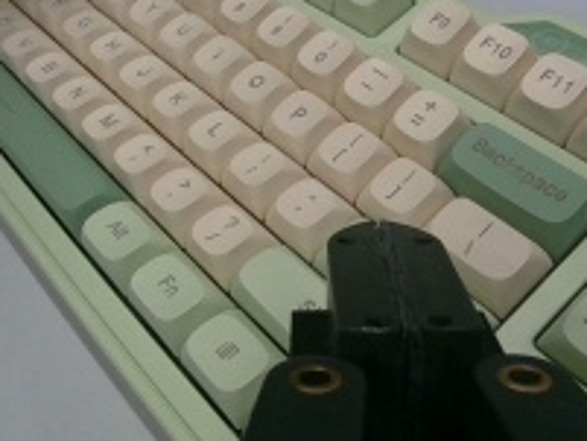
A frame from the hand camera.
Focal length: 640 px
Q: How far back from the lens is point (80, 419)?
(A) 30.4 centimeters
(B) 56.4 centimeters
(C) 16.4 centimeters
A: (C)
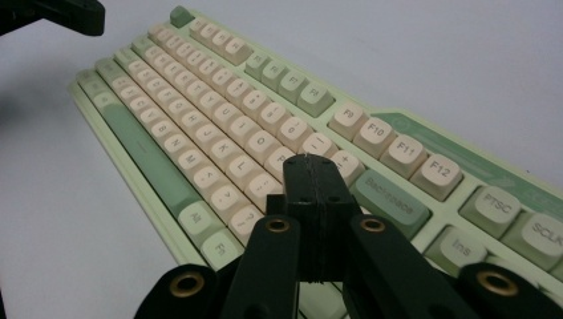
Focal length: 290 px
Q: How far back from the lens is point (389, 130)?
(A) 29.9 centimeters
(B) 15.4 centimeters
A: (B)
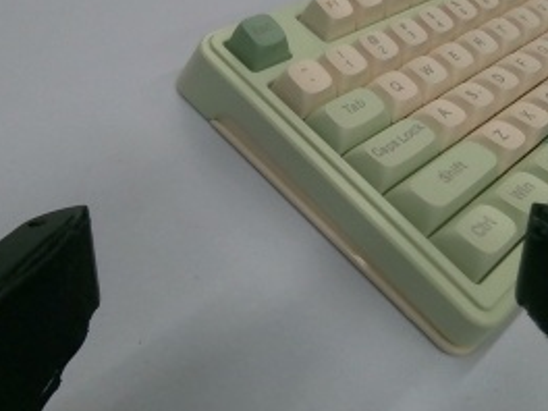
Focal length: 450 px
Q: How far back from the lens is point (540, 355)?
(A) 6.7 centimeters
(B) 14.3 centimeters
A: (B)
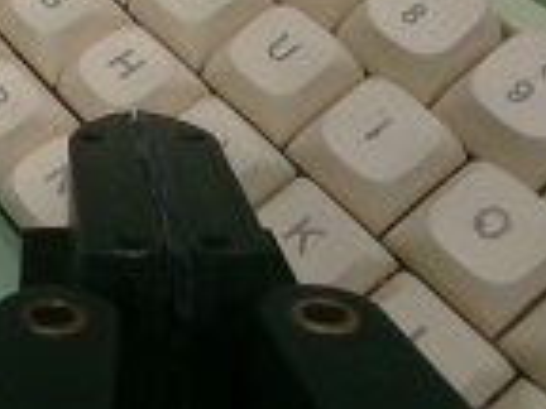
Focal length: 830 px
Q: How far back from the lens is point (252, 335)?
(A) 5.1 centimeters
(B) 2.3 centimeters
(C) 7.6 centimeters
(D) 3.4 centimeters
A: (C)
